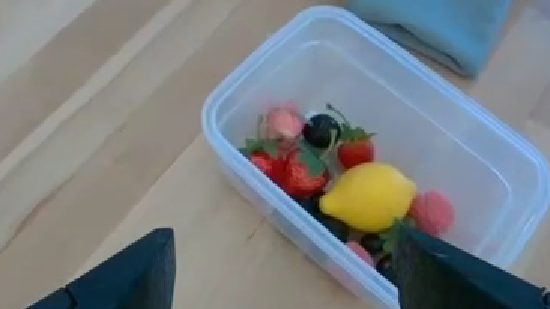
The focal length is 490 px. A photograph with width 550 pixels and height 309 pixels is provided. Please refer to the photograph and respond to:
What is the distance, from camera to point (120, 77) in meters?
0.359

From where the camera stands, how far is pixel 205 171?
33.8 centimetres

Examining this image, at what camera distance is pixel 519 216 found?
0.269 meters

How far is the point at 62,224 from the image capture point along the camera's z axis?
0.309m

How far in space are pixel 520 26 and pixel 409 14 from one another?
0.108m

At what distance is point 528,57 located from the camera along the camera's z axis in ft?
1.378

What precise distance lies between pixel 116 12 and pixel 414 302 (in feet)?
1.165

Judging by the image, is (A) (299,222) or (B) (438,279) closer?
(B) (438,279)

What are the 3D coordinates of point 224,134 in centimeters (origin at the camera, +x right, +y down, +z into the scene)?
(-3.1, -1.2, 29.0)

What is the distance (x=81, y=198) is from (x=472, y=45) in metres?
0.318

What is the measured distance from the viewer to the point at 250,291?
1.014 feet

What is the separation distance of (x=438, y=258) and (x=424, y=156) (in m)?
0.262

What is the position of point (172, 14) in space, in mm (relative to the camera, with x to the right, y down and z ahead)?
(-84, -113, 390)

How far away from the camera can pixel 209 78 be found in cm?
37.1

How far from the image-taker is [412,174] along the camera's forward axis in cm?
35.8

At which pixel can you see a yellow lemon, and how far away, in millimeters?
(365, 195), 308 millimeters

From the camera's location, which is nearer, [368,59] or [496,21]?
[368,59]

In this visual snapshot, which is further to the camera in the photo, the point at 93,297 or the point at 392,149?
the point at 392,149
